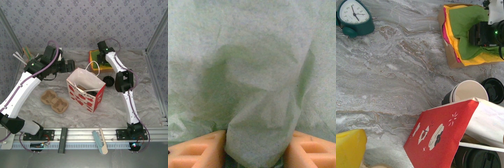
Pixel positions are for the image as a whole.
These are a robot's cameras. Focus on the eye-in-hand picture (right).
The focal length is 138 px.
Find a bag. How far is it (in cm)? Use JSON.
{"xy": [441, 133], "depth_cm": 18.7}
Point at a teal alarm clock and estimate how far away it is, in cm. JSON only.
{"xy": [351, 17], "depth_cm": 36.5}
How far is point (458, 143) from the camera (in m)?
0.140
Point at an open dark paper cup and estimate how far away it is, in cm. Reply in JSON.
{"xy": [469, 92], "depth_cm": 32.6}
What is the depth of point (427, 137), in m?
0.235
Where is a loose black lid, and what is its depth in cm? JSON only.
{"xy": [493, 90], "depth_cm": 47.2}
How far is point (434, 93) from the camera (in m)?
0.426
